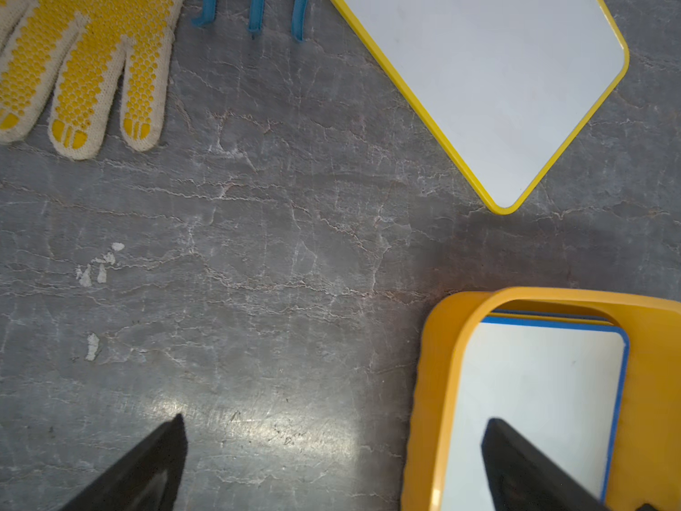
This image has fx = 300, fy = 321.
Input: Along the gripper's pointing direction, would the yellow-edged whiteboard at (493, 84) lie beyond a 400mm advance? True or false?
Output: False.
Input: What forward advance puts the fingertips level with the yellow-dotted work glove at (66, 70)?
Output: 161mm forward.
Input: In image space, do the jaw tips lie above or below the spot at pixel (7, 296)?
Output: The jaw tips appear below the spot at pixel (7, 296) in the shot.
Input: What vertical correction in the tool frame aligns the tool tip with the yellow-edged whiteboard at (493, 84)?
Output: Shift 101mm up.
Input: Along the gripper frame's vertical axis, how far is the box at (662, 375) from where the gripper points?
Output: The gripper should go 102mm down.
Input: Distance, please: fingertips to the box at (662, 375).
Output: That's about 324mm.
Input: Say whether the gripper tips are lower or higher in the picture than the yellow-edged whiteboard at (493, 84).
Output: In the picture, the gripper tips appear lower than the yellow-edged whiteboard at (493, 84).
